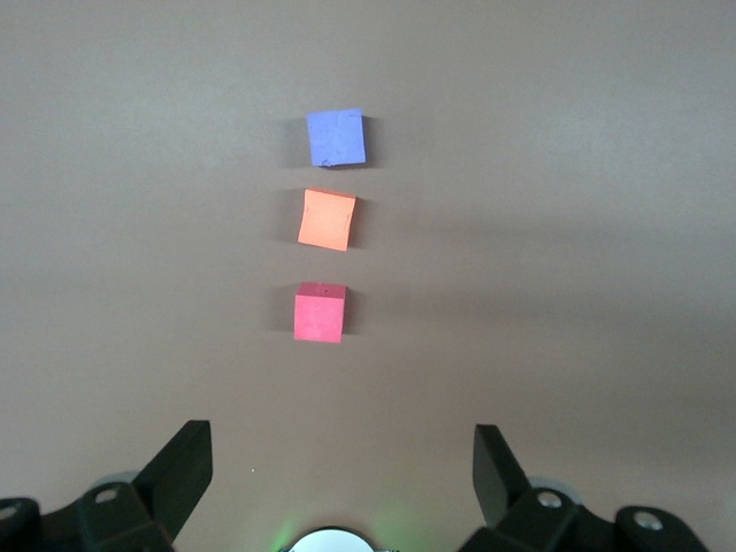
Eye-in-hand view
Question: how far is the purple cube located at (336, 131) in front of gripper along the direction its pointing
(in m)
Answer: 0.361m

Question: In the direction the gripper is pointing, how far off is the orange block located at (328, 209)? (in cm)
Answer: 37.8cm

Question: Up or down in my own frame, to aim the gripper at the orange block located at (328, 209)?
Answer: up

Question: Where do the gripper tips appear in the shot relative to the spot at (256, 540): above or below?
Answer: above

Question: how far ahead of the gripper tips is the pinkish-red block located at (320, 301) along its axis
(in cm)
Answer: 39.2cm

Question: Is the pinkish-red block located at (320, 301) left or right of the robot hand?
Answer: left

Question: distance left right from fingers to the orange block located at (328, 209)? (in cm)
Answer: 4.2cm left

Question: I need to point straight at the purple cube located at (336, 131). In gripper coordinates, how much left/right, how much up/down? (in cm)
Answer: 3.0cm left; 20.1cm up

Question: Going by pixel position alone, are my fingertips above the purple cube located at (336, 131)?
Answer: no

